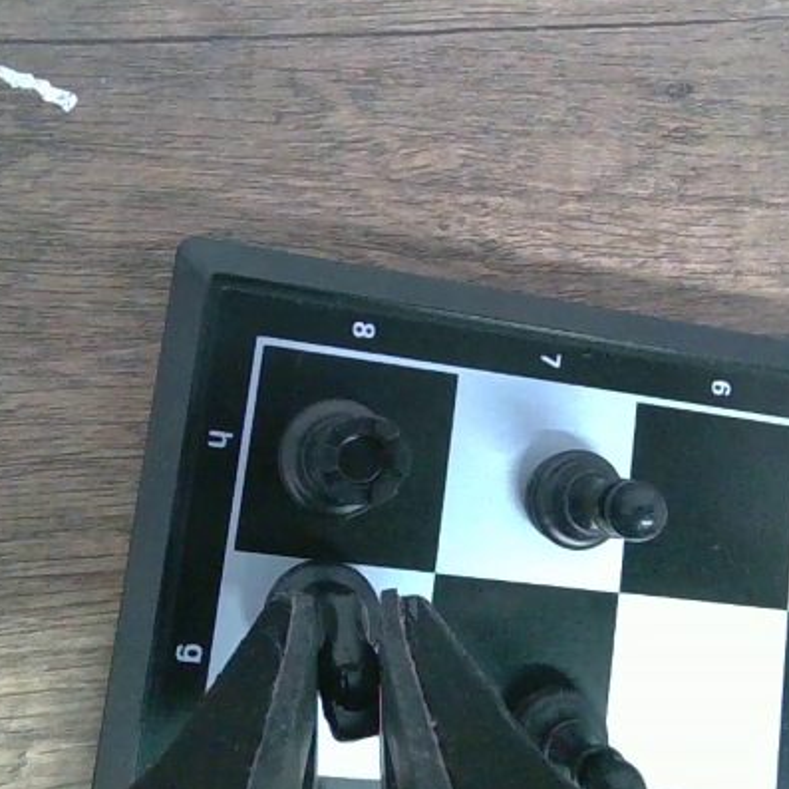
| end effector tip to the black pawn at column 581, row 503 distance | 4 cm |
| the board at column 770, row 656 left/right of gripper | Right |
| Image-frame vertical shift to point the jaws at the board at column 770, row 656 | Down |
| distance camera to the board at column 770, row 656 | 13 cm |
